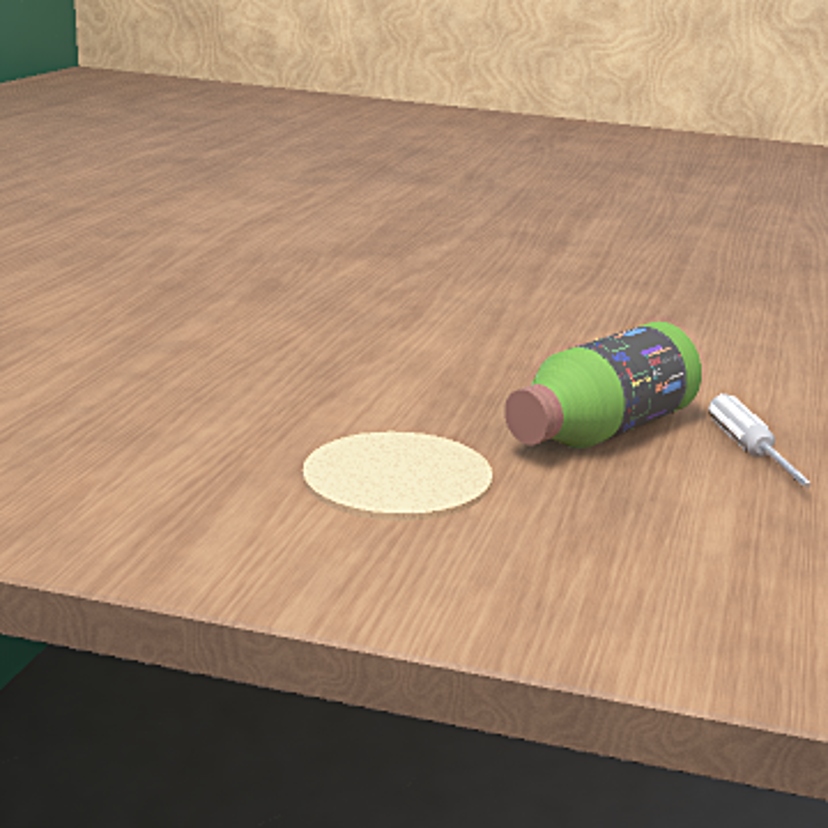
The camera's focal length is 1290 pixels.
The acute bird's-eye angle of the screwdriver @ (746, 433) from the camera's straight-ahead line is 13°.
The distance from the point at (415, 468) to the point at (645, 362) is 0.143 m.
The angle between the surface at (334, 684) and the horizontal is 90°.
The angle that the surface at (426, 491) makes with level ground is 0°.
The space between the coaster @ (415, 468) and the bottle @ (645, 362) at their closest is 0.020 m.
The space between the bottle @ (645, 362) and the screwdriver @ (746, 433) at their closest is 0.010 m.
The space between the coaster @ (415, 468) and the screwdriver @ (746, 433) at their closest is 0.145 m.
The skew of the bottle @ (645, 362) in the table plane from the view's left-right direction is 43°.
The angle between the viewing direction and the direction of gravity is 67°.
